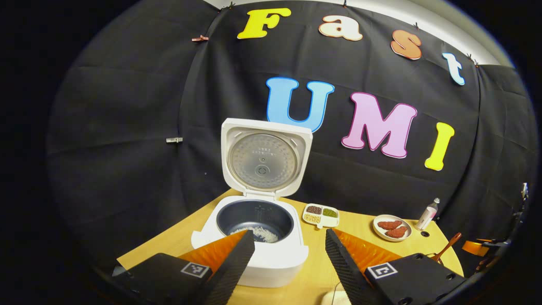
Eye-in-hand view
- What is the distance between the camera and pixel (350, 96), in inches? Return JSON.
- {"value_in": 25.9}
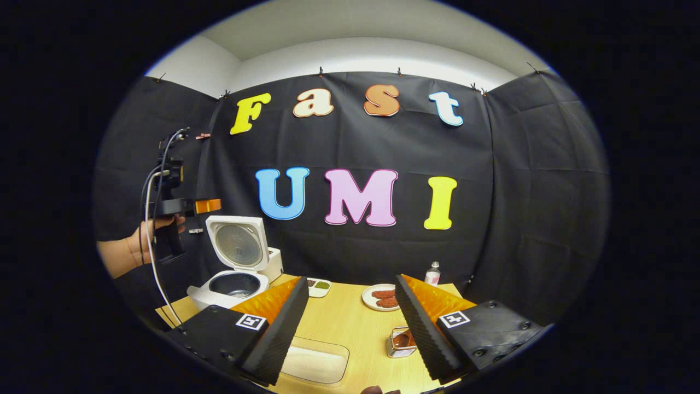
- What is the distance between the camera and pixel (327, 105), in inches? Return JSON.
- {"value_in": 33.5}
